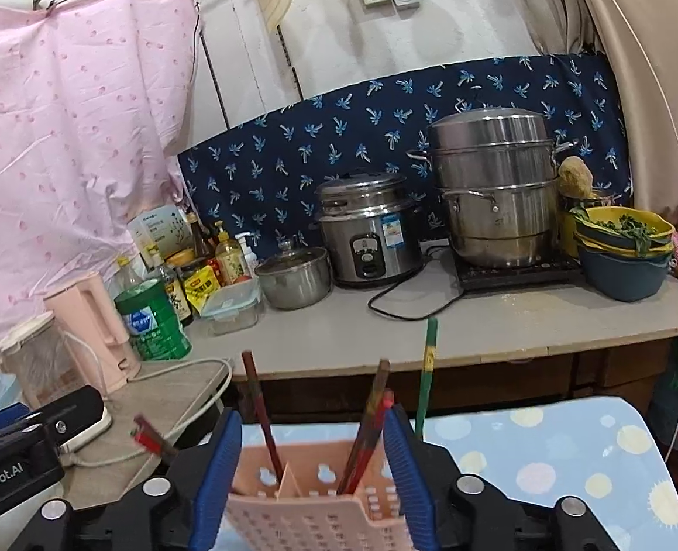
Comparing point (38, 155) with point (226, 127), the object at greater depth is point (226, 127).
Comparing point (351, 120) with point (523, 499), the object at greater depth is point (351, 120).
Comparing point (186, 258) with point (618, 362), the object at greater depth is point (186, 258).
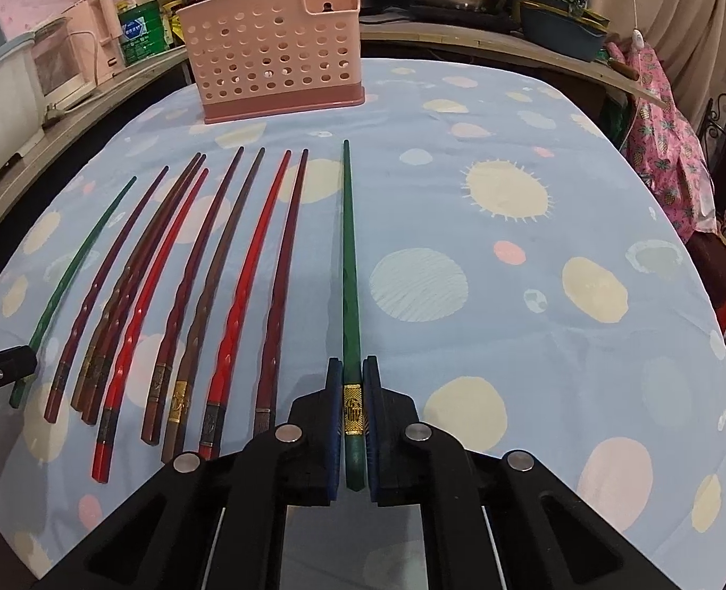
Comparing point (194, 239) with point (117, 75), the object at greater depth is point (117, 75).
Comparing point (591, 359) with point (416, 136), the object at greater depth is point (416, 136).
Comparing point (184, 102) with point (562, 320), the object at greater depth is point (184, 102).
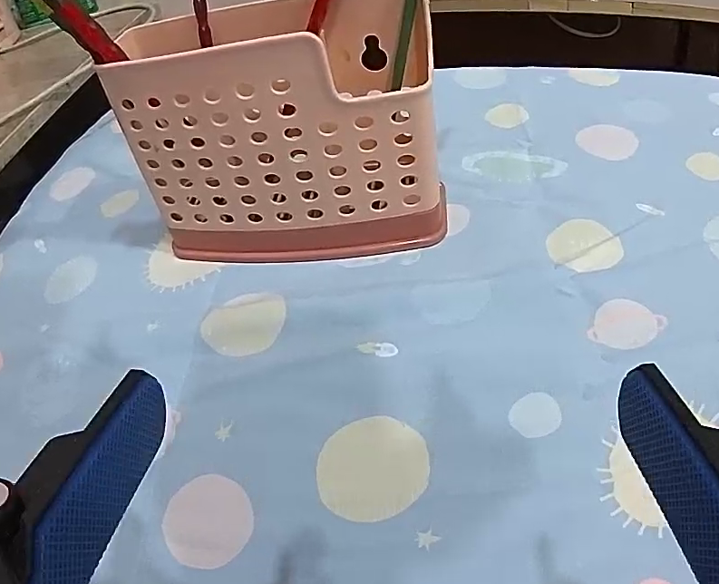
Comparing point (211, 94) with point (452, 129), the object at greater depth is point (452, 129).
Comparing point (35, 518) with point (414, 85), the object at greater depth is point (414, 85).
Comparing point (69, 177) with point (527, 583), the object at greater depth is point (69, 177).
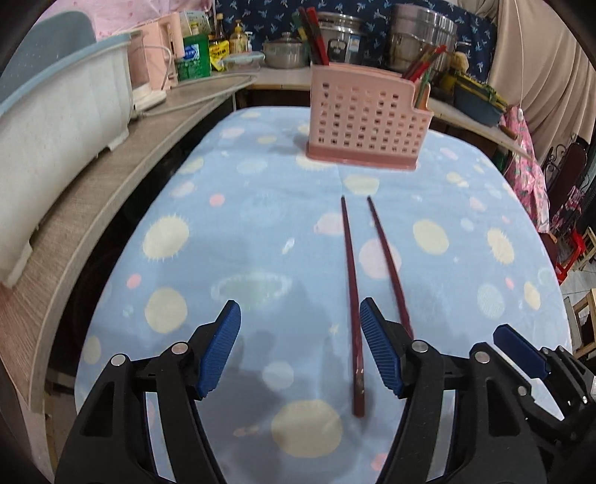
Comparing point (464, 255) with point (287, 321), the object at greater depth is point (464, 255).
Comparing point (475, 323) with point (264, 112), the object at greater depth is point (264, 112).
